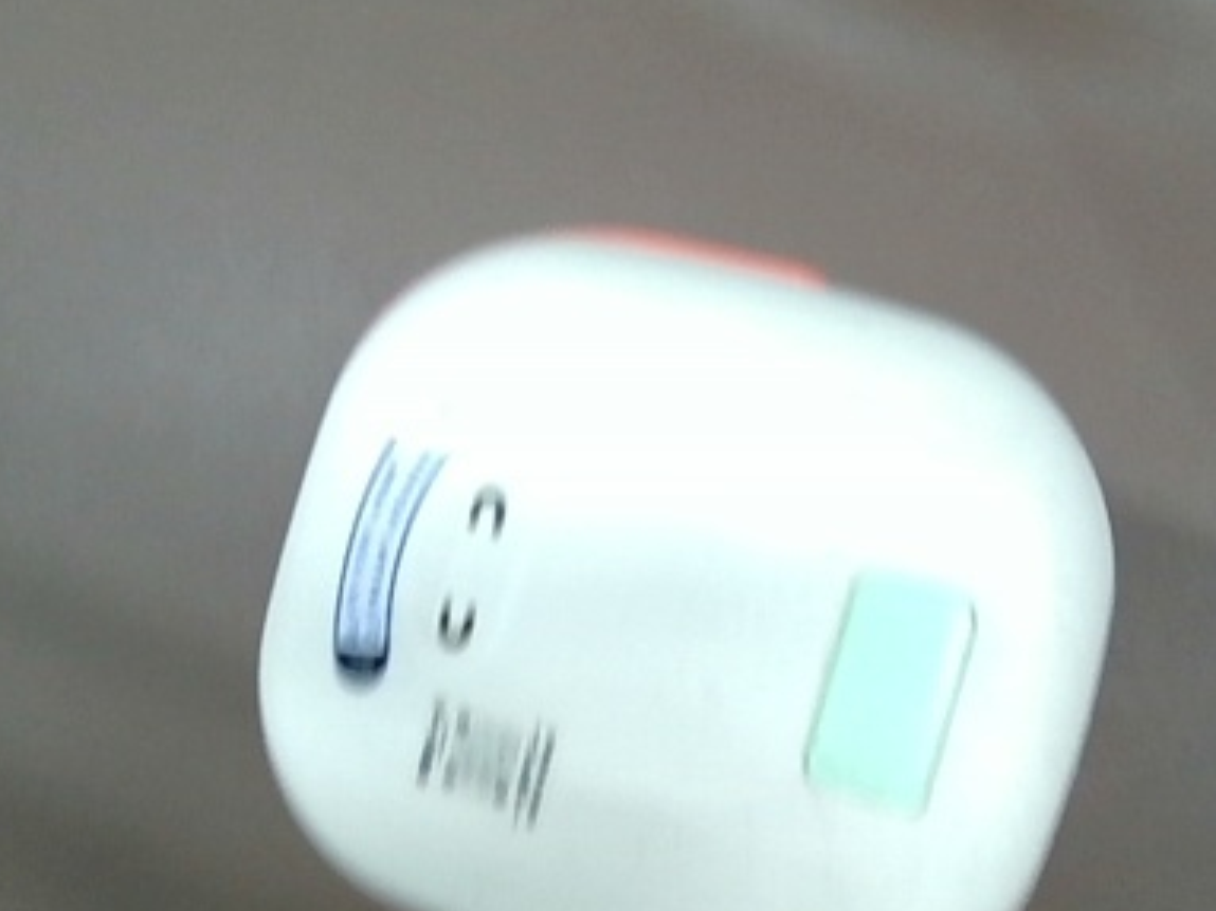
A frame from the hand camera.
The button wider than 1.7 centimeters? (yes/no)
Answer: Yes.
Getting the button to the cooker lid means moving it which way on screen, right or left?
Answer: Left.
